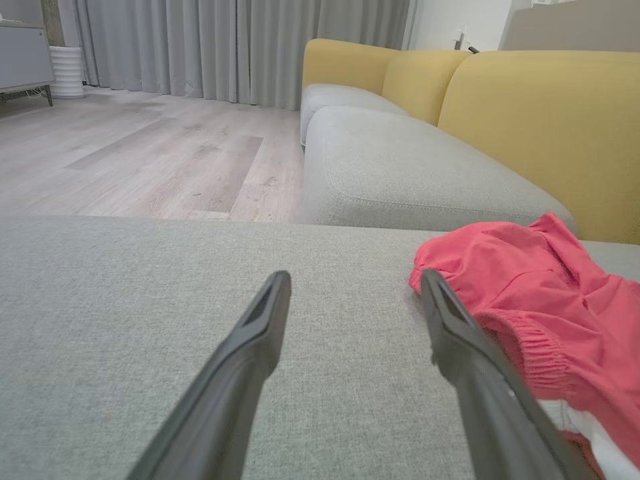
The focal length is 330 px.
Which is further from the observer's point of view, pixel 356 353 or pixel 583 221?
pixel 583 221

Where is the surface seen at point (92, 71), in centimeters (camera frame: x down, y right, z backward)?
(-154.0, -206.7, -316.4)

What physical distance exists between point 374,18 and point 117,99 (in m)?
2.382

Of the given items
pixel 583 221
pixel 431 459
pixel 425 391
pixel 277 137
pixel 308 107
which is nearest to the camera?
pixel 431 459

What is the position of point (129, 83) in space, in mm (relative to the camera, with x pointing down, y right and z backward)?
(-1466, -1769, -3237)

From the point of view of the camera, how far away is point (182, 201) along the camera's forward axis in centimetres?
126.1

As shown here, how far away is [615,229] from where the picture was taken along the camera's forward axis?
602mm

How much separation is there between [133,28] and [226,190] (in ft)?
8.716

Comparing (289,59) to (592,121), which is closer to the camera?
(592,121)

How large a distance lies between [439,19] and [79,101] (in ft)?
8.942

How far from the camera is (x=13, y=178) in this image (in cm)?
128.7

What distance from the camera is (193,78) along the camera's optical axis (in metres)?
3.261

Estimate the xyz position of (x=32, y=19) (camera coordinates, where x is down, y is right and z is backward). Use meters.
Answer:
(-1.555, -2.020, -2.418)

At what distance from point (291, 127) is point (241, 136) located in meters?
0.558

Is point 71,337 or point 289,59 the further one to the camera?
point 289,59

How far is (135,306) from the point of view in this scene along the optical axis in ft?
0.755

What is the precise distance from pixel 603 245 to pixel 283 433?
52.1cm

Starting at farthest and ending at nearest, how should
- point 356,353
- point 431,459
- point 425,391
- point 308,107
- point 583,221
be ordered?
1. point 308,107
2. point 583,221
3. point 356,353
4. point 425,391
5. point 431,459

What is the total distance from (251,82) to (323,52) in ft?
3.204

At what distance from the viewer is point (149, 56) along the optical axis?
3155 mm

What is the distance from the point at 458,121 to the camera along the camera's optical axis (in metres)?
1.323

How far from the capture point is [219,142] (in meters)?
2.026

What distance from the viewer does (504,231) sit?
0.285 metres
